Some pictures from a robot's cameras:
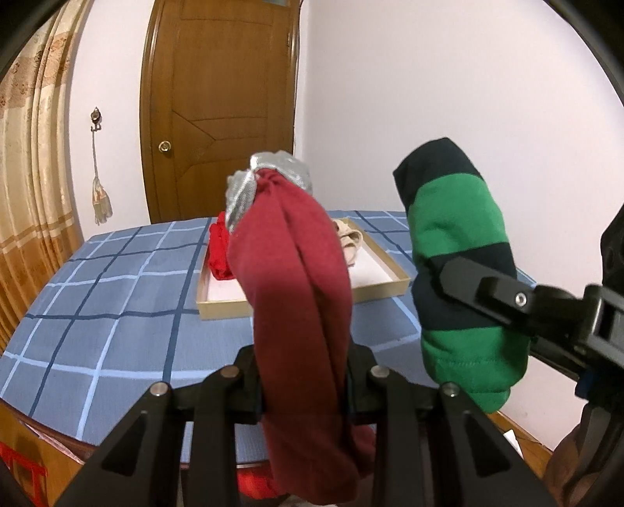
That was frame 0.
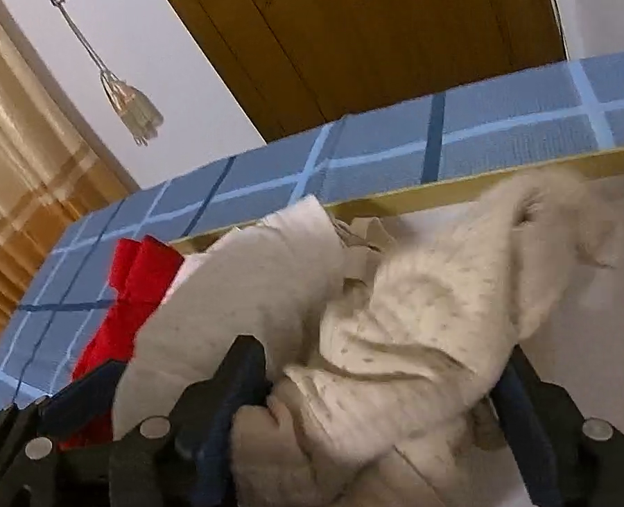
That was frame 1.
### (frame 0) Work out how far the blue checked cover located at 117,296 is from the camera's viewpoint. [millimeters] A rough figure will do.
It's roughly 301 millimeters from the lens.

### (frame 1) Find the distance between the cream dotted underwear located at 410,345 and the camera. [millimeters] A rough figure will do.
Roughly 102 millimeters.

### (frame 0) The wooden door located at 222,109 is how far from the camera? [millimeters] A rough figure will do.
It's roughly 1033 millimeters from the lens.

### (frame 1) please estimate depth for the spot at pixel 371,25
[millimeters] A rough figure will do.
The depth is 967 millimeters.

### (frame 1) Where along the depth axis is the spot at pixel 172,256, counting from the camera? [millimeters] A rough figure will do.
Estimated at 247 millimeters.

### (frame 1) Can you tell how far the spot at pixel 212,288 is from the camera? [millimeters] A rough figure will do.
The depth is 145 millimeters.

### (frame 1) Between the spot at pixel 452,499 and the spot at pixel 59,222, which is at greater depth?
The farther one is the spot at pixel 59,222.

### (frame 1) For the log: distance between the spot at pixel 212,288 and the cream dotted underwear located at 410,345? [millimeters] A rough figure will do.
I get 74 millimeters.

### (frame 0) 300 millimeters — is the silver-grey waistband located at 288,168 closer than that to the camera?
yep

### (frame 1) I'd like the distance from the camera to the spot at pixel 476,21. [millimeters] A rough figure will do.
945 millimeters or so.

